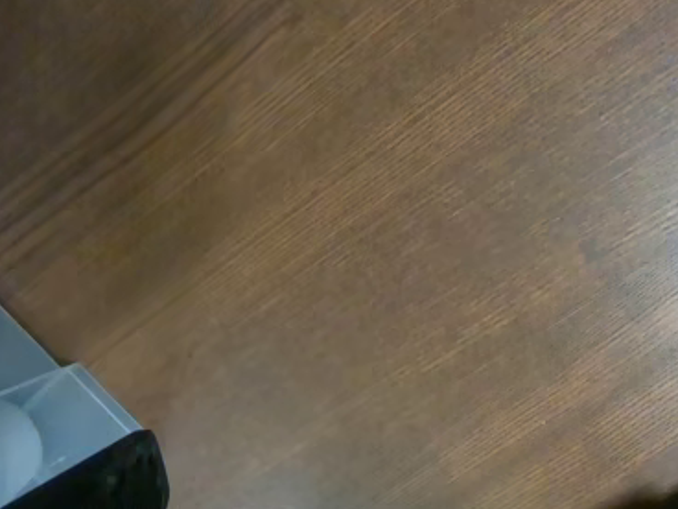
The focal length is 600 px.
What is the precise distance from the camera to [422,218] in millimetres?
301

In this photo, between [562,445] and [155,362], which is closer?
[562,445]

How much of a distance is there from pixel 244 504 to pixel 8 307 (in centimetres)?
17.5

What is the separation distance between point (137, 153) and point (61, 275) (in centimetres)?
8.4

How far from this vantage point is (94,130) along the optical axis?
1.090 feet

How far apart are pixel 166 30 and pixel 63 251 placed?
0.439ft

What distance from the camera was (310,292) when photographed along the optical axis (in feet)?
1.06

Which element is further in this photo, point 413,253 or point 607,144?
point 413,253

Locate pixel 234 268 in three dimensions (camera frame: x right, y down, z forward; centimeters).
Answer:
(-5.4, 0.7, 33.0)

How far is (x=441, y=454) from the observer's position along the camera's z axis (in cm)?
32.5

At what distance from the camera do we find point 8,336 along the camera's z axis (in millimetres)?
365

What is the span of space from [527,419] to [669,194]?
0.450 feet

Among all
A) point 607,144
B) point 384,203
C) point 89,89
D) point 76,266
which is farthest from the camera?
point 76,266

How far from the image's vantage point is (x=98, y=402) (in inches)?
14.22

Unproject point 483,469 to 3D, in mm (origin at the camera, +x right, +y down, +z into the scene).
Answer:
(80, 118, 321)

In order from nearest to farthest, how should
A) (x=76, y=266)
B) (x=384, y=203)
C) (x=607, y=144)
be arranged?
1. (x=607, y=144)
2. (x=384, y=203)
3. (x=76, y=266)

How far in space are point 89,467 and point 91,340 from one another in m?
0.29

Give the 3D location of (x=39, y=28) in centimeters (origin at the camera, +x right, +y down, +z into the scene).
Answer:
(-15.1, -11.6, 32.8)

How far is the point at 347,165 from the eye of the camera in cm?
30.4

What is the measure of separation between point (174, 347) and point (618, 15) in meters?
0.29

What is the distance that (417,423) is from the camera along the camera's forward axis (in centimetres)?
32.4

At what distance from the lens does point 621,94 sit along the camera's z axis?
0.871ft

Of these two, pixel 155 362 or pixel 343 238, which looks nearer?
pixel 343 238
